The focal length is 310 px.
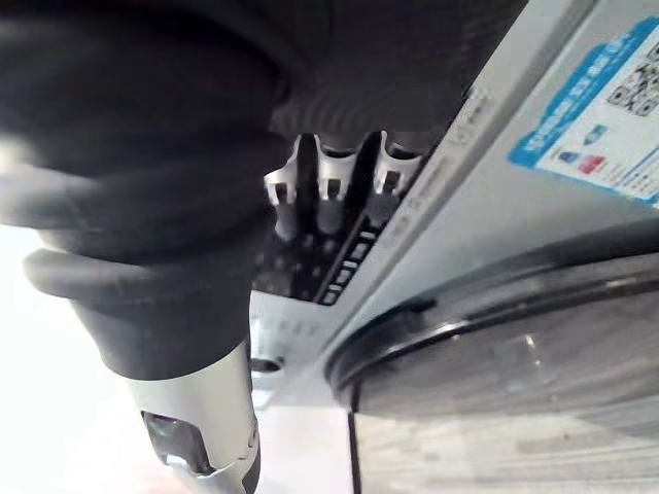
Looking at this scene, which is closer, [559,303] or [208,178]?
[208,178]

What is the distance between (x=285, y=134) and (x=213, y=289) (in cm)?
3.7

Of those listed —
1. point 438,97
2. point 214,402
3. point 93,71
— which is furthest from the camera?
point 214,402

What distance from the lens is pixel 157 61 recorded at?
0.042 m

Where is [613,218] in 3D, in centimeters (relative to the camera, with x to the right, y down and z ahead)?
(15.4, -2.2, 16.3)

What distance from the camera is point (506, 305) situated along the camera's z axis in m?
0.202

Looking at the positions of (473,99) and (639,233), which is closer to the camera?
(473,99)

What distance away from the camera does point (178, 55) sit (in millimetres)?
43

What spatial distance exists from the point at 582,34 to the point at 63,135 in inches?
5.78

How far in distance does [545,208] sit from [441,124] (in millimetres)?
117

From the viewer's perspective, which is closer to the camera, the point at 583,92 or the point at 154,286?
the point at 154,286

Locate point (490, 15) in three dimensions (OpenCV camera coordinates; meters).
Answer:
(0.029, -0.041, 0.052)

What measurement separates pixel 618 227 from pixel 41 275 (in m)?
0.243

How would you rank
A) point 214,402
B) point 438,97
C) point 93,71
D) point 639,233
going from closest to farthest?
point 93,71 → point 438,97 → point 214,402 → point 639,233

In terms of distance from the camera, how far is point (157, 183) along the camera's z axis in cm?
5.0

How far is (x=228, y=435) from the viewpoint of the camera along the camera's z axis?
10.9 cm

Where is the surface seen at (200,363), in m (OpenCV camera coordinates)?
(-0.032, 0.028, 0.083)

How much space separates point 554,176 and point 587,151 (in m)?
0.015

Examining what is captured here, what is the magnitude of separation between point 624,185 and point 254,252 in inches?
7.05

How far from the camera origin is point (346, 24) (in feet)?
0.155

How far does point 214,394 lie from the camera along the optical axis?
93mm

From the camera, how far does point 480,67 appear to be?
0.061 meters

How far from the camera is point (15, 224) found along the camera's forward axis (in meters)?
0.053
